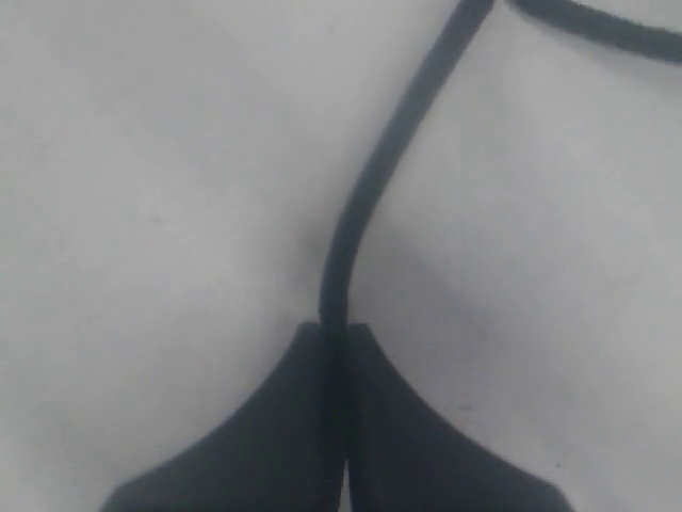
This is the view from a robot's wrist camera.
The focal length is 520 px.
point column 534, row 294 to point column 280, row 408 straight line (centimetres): 7.8
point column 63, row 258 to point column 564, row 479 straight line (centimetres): 13.5
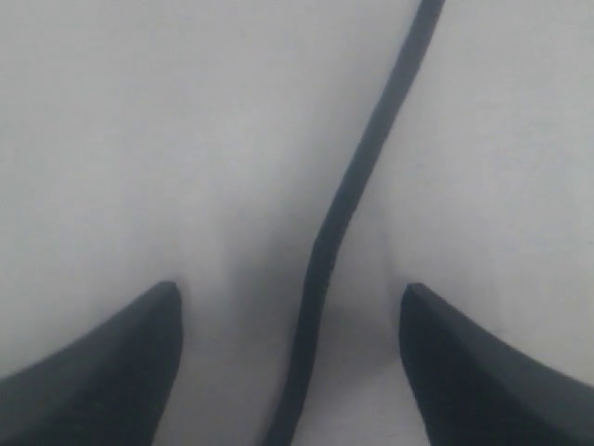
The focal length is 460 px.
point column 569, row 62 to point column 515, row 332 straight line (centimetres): 8.1
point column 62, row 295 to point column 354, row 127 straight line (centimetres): 9.4
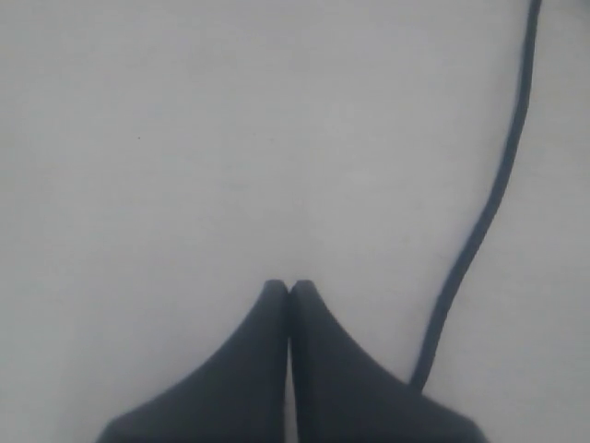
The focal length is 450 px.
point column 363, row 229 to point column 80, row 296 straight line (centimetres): 15.2
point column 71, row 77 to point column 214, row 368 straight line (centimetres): 26.2
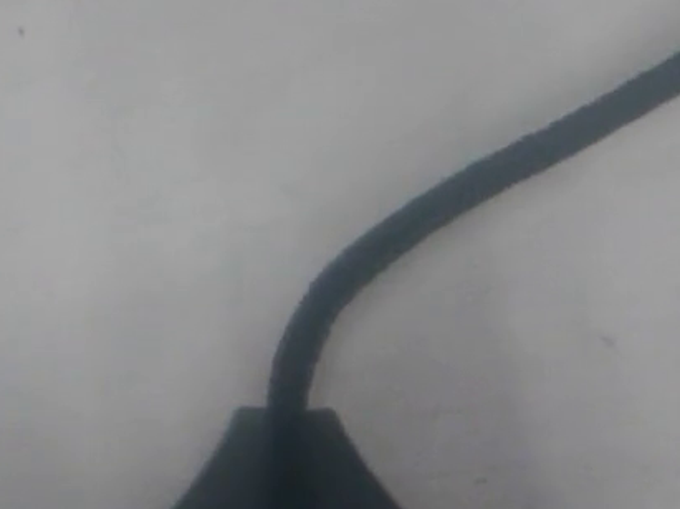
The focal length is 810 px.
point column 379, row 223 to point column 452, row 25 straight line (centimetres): 4.0
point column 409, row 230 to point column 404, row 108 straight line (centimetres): 2.4
